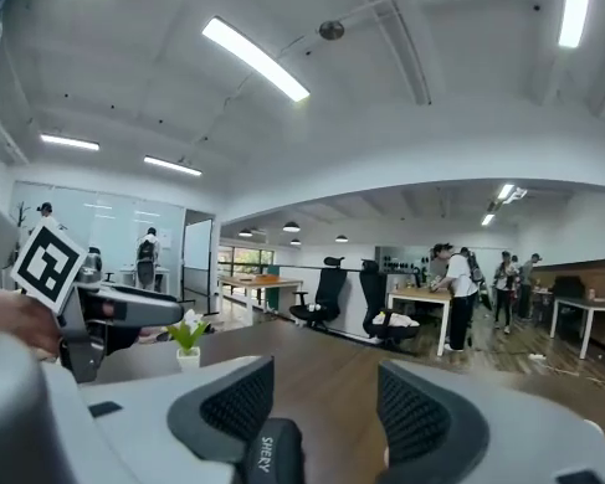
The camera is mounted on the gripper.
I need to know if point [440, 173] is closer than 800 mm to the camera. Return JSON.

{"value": false}

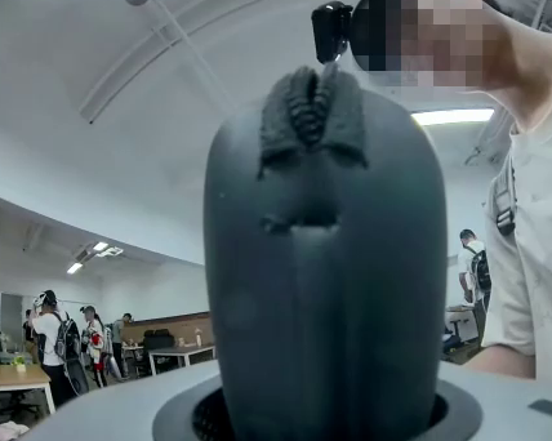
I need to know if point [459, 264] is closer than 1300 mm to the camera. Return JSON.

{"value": false}

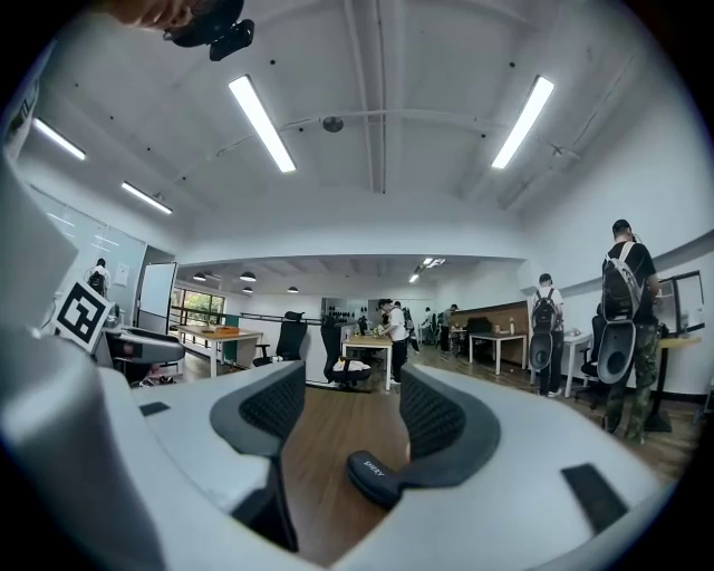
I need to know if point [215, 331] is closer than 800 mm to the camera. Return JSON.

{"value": false}

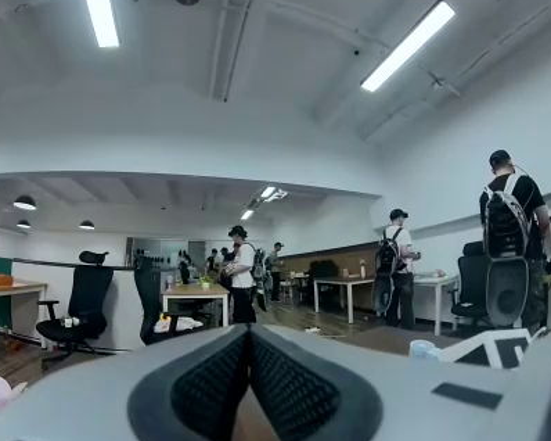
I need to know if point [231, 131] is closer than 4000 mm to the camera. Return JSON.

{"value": true}

